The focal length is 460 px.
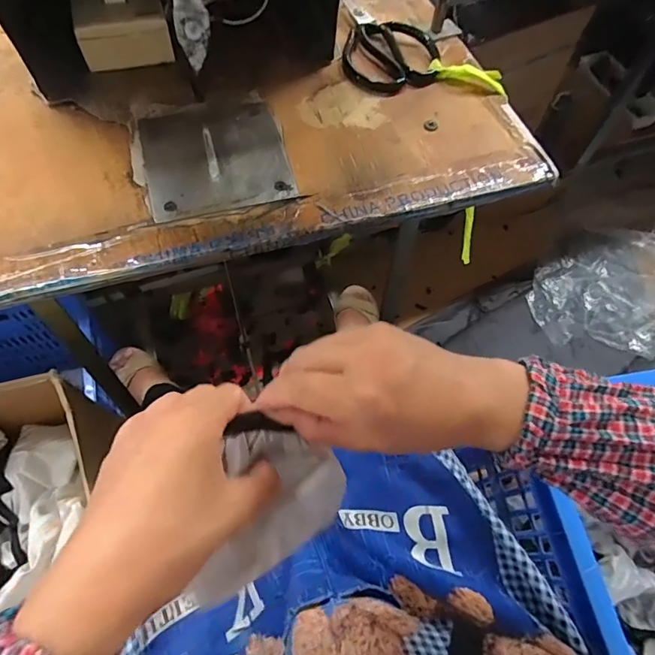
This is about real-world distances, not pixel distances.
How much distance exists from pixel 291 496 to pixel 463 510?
207mm

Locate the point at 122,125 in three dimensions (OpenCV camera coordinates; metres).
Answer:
(-0.195, -0.192, 0.433)

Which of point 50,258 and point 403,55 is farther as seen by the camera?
point 403,55

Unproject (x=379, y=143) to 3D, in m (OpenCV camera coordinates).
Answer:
(0.051, -0.180, 0.446)

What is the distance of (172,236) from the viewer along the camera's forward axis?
37.9cm

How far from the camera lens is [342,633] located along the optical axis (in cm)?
35.3

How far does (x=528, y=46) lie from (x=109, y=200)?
1.026 metres

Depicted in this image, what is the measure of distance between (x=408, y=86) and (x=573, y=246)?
1.132 meters

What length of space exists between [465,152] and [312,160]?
0.152 metres

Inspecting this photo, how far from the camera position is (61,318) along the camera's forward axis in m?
0.494

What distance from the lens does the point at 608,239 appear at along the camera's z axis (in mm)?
1365

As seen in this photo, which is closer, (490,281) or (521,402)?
(521,402)

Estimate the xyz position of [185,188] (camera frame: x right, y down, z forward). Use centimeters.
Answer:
(-12.5, -12.2, 40.1)

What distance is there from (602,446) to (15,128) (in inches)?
21.20

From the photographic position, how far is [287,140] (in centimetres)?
43.7

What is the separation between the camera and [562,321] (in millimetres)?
1219

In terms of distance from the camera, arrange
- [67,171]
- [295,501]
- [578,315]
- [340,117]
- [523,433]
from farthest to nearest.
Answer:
[578,315], [340,117], [67,171], [295,501], [523,433]

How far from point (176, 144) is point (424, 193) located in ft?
0.770

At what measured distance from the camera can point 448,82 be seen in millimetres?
496

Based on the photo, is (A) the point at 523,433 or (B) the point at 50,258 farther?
(B) the point at 50,258

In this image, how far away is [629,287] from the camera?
4.165 feet

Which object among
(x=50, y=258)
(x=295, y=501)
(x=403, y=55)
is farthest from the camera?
(x=403, y=55)

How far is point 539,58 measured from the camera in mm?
1016
